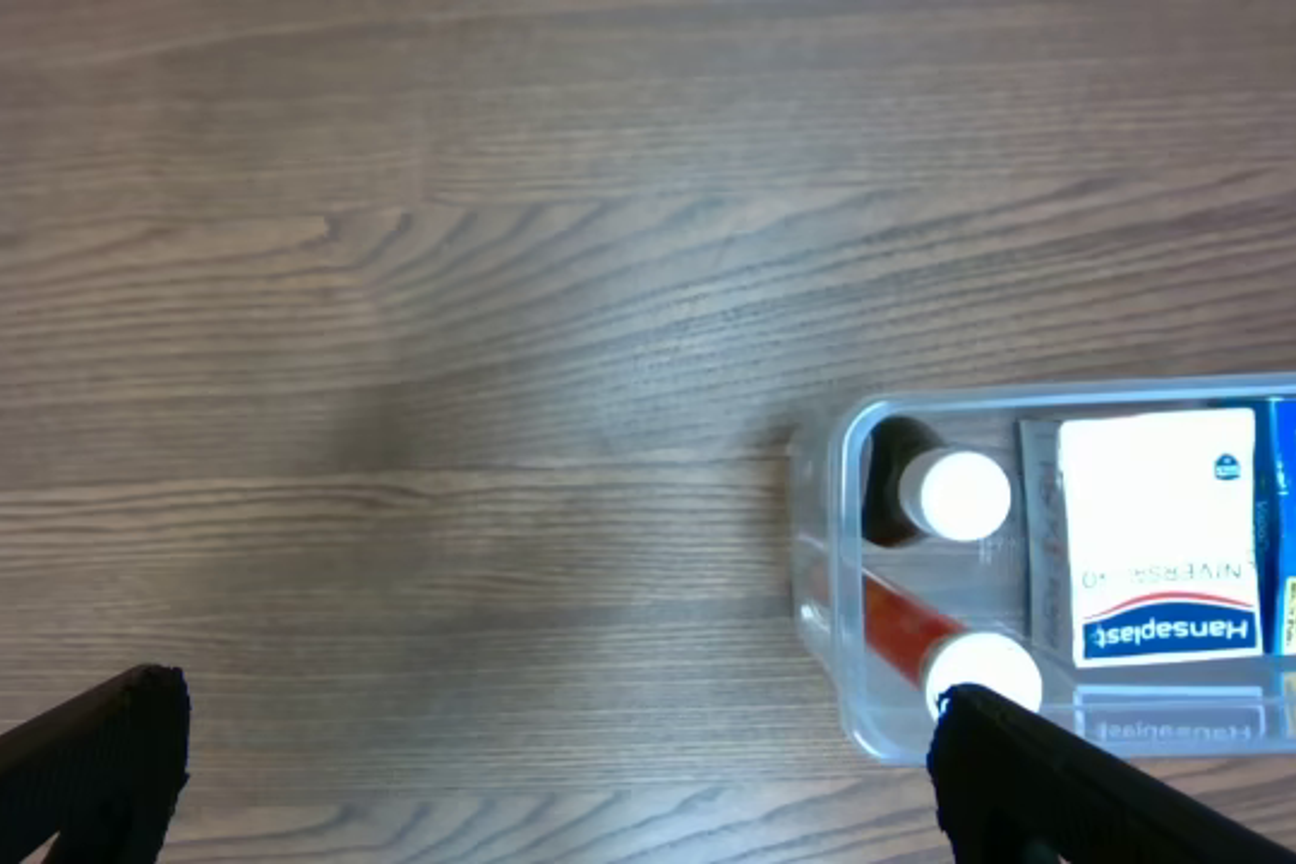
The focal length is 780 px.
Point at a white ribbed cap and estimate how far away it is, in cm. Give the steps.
Position in the image: (956, 493)
Opposite edges: (945, 535), (966, 452)
Span in pixels = sqrt((966 - 945)**2 + (535 - 452)**2) = 86 px
Physical span ~ 2.8 cm
Distance = focal length * physical span / span in pixels = 780 * 2.8 / 86 = 25.4 cm
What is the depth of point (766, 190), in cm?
36.7
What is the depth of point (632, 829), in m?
0.38
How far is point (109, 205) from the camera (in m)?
0.37
